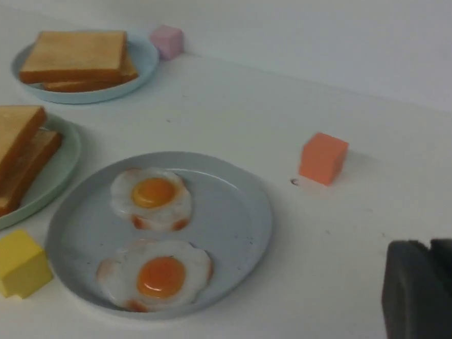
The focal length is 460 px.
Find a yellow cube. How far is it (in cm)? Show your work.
Position in the image: (13, 258)
Endpoints: (1, 238), (33, 292)
Size in the image = √((33 - 1)² + (292 - 238)²) = 63 px
Actual size ≈ 4.8 cm
Depth = focal length · actual size / size in the image = 460 · 4.8 / 63 = 35.0 cm
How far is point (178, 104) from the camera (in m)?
0.58
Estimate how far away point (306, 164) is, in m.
0.47
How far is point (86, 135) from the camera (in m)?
0.53
